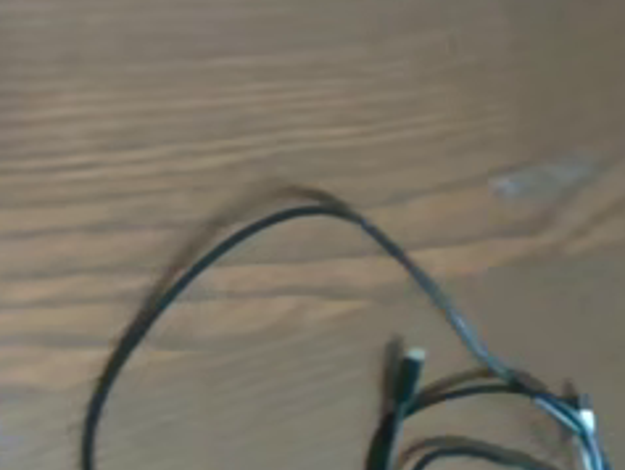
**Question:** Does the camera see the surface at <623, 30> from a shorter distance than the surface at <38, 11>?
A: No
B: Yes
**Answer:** A

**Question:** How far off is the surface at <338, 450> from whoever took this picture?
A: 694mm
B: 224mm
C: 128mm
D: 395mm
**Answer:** D

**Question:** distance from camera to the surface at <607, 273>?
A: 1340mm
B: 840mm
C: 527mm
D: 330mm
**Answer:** C

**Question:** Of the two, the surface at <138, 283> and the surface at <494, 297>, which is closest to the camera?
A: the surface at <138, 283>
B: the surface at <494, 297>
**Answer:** A

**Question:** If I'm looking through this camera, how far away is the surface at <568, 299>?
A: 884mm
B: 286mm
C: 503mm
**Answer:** C

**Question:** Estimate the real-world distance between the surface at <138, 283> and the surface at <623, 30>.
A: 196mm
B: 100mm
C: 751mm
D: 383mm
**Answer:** D

